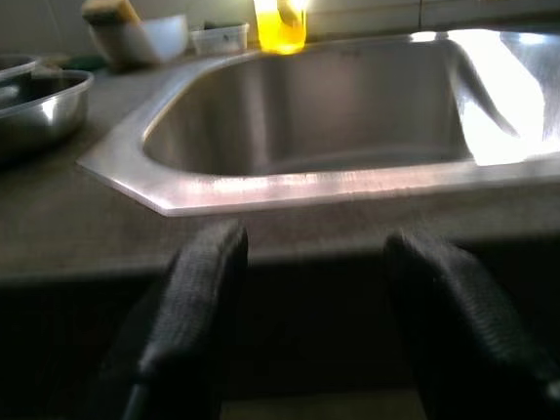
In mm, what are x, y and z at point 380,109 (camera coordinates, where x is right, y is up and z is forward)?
(150, 150, 590)

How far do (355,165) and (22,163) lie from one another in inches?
18.19

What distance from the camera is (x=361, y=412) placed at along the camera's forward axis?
0.608 ft

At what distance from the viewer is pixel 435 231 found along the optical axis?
128 mm

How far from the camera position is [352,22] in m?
0.593

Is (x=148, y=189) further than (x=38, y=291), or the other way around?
(x=148, y=189)

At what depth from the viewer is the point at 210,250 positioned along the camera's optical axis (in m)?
0.080

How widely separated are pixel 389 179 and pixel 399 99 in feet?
1.521

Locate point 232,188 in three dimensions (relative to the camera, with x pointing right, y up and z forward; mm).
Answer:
(-21, 10, 173)

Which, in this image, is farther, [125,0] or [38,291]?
[125,0]

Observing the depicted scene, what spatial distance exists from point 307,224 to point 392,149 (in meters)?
0.509

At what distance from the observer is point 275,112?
570 millimetres

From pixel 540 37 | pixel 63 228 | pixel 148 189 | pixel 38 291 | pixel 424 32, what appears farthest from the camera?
pixel 424 32

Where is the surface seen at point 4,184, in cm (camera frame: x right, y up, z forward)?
(-14.4, 1.4, 20.7)

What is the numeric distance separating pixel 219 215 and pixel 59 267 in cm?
5.7

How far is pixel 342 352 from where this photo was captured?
0.146 meters

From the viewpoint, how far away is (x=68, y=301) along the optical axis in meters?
0.132

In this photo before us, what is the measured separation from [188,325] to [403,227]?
0.091 metres

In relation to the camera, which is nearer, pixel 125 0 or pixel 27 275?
pixel 27 275

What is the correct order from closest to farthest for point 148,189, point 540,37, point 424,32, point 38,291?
point 38,291 → point 148,189 → point 540,37 → point 424,32

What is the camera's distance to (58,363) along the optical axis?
0.148m

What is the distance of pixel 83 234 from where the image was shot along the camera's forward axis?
15.2cm

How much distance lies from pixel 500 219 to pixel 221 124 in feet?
1.319
